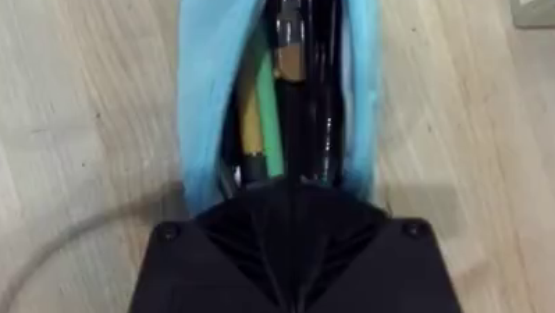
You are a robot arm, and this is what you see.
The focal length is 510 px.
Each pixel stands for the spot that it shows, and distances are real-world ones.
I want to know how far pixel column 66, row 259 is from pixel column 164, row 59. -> 113 mm
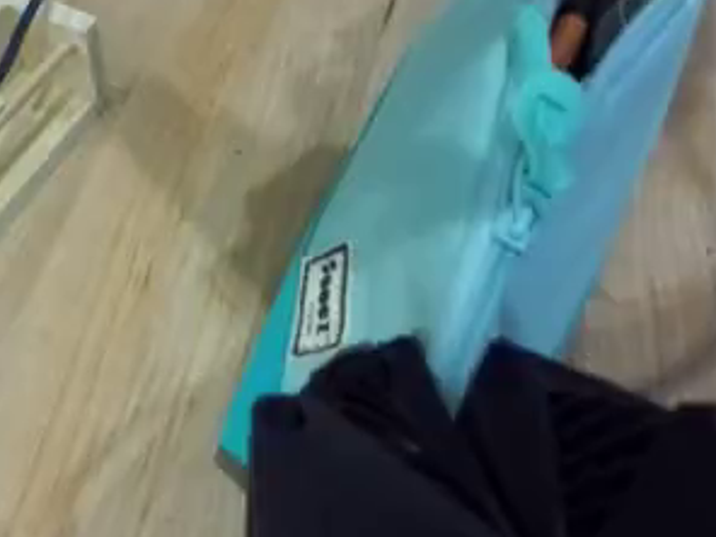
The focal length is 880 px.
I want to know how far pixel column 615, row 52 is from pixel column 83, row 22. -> 180 mm
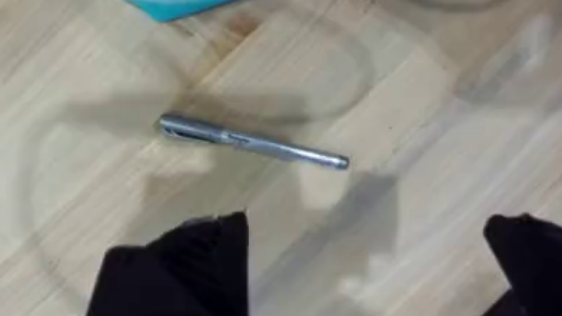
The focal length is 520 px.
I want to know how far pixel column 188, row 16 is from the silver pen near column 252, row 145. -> 103 mm
